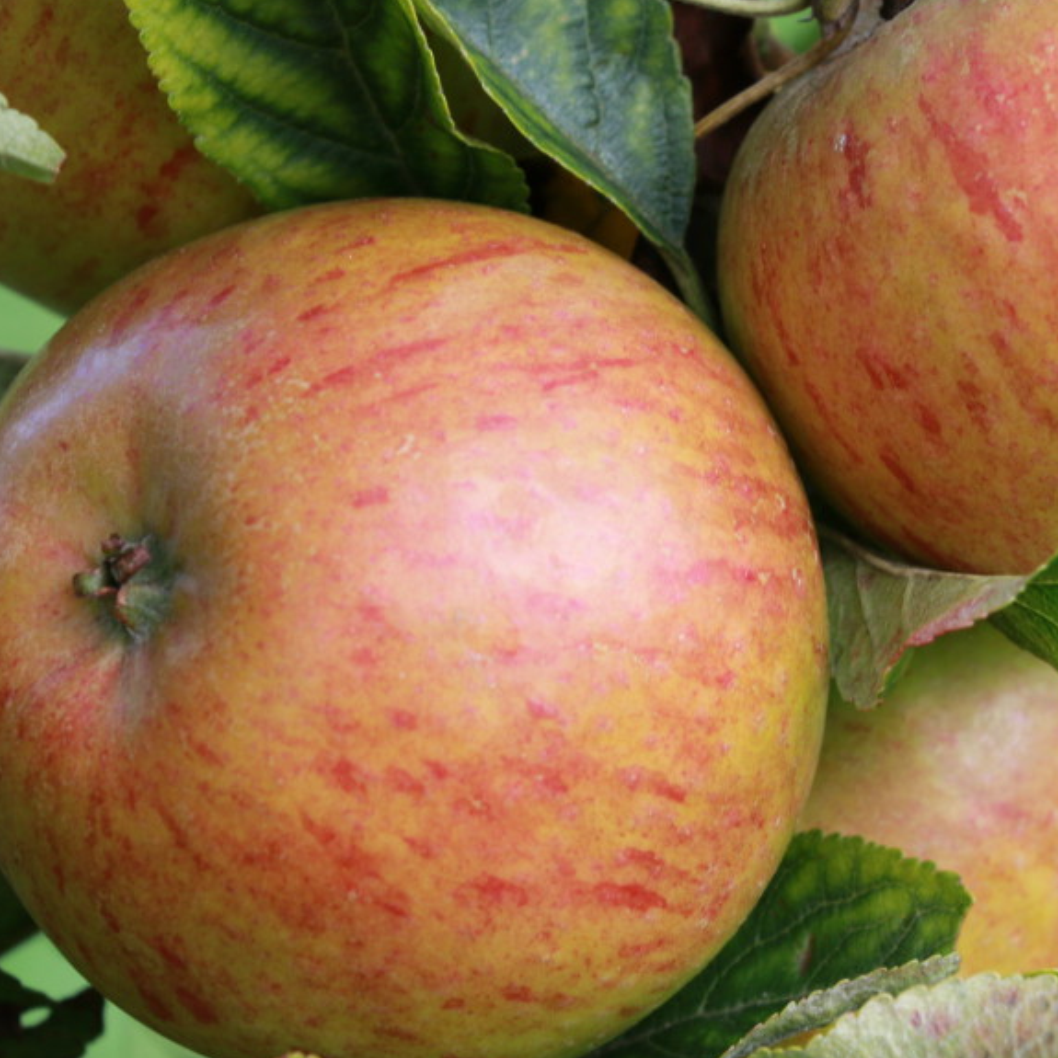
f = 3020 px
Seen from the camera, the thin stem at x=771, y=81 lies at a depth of 27.5 cm.
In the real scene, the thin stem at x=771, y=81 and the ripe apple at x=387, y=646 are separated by 7.0 cm, point to point.
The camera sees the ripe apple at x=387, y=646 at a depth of 23.6 cm.
